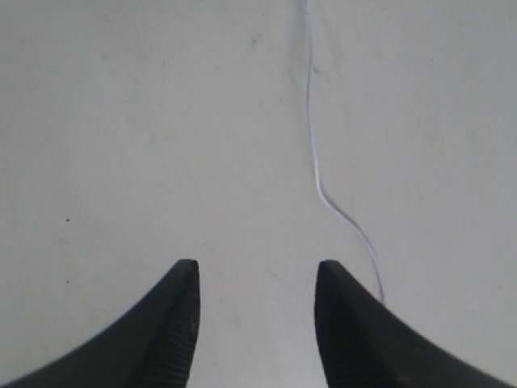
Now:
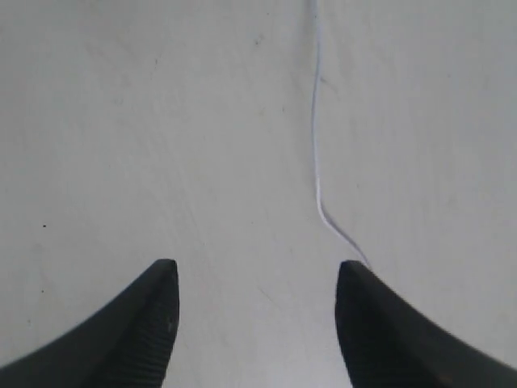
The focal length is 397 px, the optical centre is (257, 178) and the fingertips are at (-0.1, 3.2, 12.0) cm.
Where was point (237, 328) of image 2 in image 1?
[248, 312]
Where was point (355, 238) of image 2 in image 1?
[355, 218]
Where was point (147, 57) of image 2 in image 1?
[152, 58]
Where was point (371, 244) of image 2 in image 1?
[371, 225]
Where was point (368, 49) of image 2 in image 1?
[357, 41]
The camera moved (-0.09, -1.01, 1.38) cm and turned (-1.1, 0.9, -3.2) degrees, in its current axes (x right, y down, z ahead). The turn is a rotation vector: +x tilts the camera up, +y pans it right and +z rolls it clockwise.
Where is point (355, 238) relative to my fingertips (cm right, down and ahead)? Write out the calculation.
Same point in image 1: (355, 218)
Lens distortion: small
Without the rotation = (355, 218) rotated by (1.1, -0.9, 3.2) degrees = (346, 215)
Parallax in y = 215 - 238 = -23 px
Pixels from centre = 215 - 178 = 37 px
Depth = (focal length * move down - pixels from centre * move ahead) / parallax = (397 * (-1.01) - 37 * 1.38) / (-23) = (-400.97 - 51.06) / (-23) = -452.03 / (-23) = 19.7 cm
Right of the camera = (x - centre x) * depth / focal length = (355 - 257) * 19.7 / 397 = 4.9 cm
Down from the camera = (y - centre y) * depth / focal length = (238 - 178) * 19.7 / 397 = 3.0 cm
From the fingertips = (right, down, depth) - fingertips = (4.9, 3.0, 19.7) - (-0.1, 3.2, 12.0) = (5.0, -0.2, 7.7) cm
Between the fingers? no
